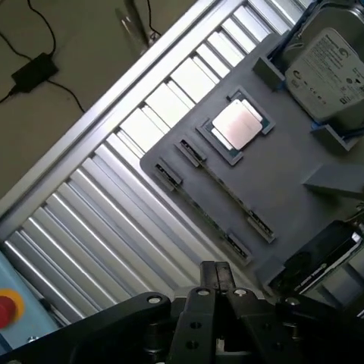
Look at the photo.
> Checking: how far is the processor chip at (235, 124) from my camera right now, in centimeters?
Around 31.1 centimeters.
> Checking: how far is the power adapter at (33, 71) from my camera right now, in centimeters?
Around 120.2 centimeters.
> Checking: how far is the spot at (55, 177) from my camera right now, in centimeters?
Around 34.4 centimeters.
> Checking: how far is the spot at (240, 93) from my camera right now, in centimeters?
Around 31.4 centimeters.
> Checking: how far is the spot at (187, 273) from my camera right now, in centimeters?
Around 34.1 centimeters.
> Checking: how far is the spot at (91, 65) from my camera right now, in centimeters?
Around 119.2 centimeters.
